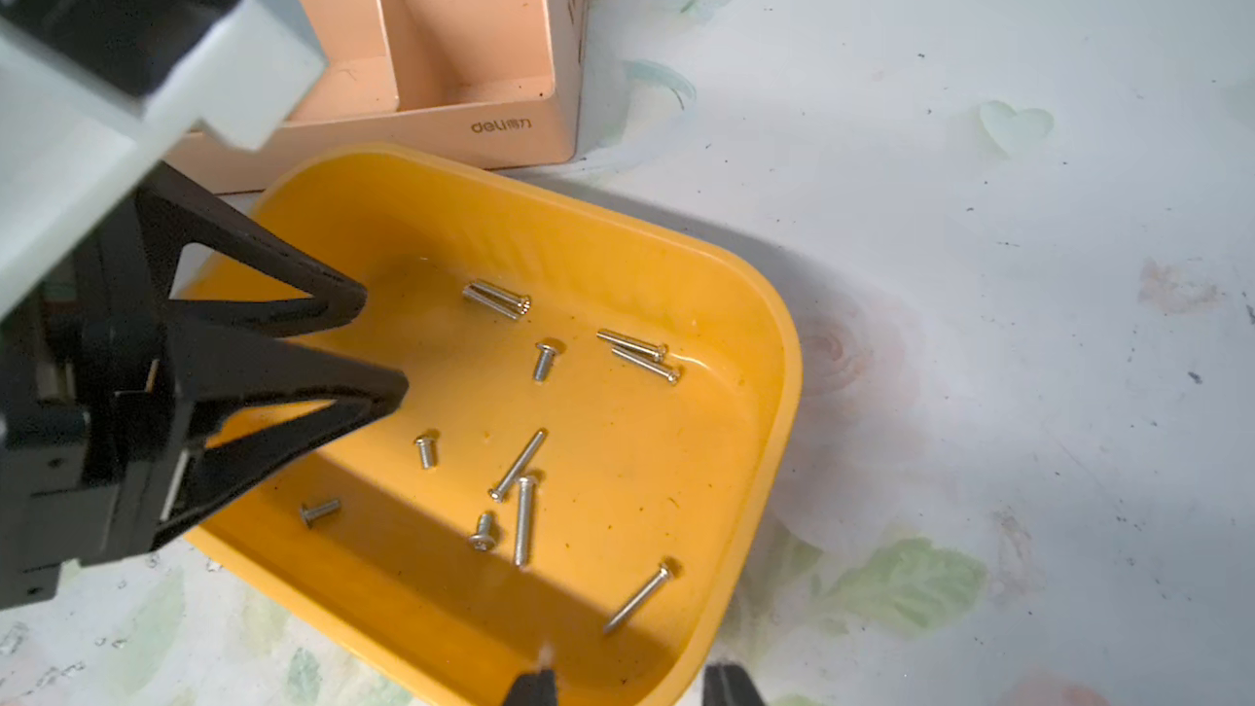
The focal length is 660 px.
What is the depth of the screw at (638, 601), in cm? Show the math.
Physical span ≈ 3.3 cm
Edges: (609, 633), (671, 565)
Span in the image = √((671 - 609)² + (633 - 565)²) = 92 px
Distance from the camera = focal length × physical span / span in the image = 660 × 3.3 / 92 = 23.7 cm
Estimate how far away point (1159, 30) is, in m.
0.359
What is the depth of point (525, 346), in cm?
31.6
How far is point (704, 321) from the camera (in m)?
0.279
